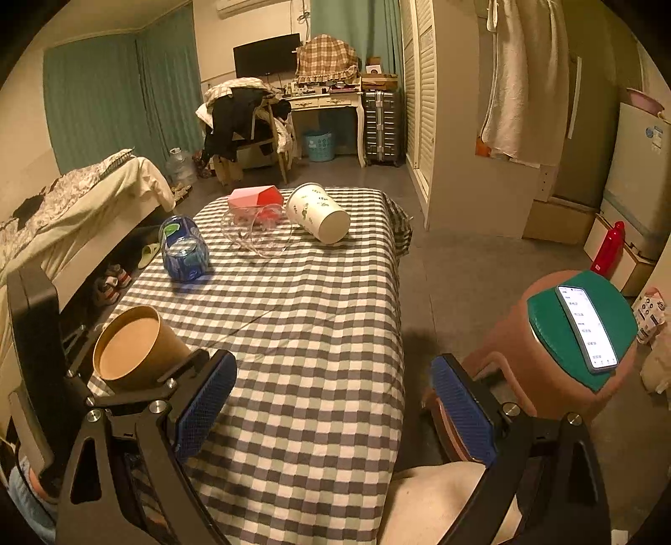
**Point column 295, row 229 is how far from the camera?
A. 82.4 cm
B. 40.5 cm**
B

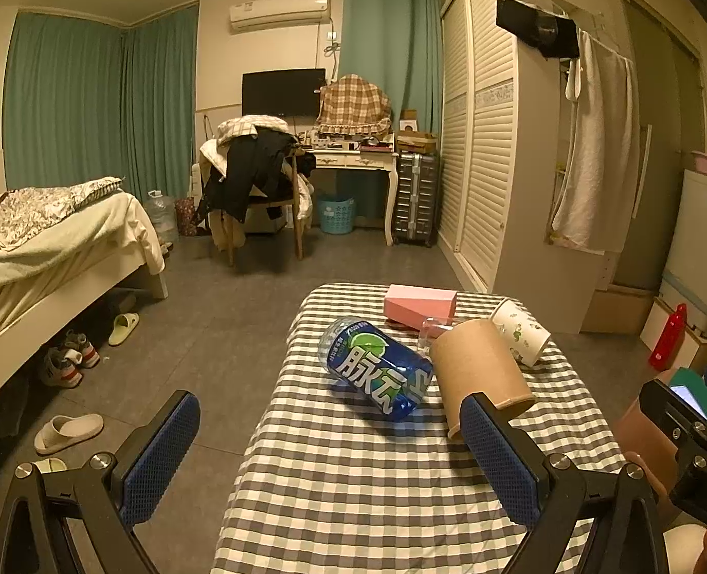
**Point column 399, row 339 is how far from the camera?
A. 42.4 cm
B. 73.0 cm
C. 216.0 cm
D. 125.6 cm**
A

